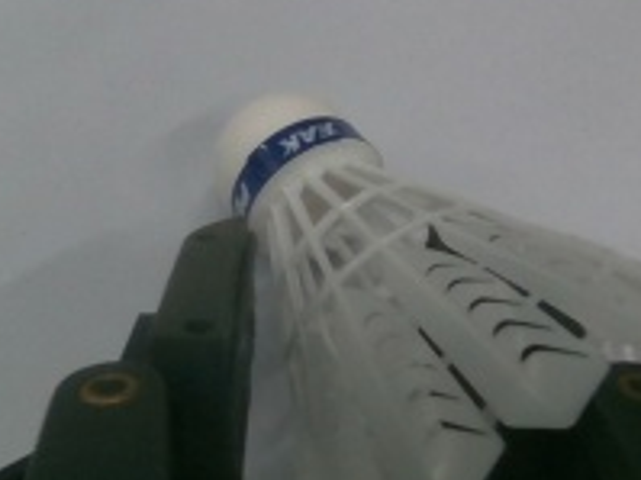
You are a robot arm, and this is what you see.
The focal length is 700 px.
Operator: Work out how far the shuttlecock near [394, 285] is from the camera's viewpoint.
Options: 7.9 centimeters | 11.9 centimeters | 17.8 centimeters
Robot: 7.9 centimeters
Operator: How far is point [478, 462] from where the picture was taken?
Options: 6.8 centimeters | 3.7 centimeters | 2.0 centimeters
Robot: 6.8 centimeters
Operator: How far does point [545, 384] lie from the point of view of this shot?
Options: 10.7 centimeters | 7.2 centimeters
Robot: 7.2 centimeters
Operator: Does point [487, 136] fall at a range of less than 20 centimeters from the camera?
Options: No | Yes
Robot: Yes
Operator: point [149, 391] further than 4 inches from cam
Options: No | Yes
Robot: No
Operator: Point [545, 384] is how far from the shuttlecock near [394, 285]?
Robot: 1.9 centimeters.
